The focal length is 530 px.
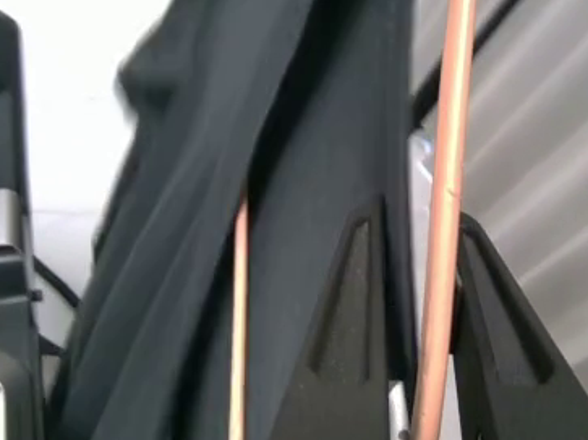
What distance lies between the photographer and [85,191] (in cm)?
129.5

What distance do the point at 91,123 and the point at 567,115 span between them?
1.230 meters

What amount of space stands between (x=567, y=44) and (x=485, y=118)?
33.0cm

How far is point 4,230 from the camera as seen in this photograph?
40.8 cm

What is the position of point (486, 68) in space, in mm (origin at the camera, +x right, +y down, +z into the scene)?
(600, -474, 1575)

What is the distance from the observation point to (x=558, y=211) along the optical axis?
1.312 meters

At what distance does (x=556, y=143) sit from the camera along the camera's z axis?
1.334 meters

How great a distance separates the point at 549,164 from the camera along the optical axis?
1.354m

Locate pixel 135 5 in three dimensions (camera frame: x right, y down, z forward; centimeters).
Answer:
(-48.4, -66.6, 171.6)

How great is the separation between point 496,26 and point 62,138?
48.65 inches

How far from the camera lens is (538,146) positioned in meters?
1.384

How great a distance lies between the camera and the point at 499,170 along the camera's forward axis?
4.910 ft

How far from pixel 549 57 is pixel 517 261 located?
1.873 feet

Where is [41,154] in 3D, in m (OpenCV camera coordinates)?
(-0.585, -0.153, 1.315)

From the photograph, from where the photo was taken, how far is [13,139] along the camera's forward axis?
460 mm

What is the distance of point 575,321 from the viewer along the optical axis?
1.240m
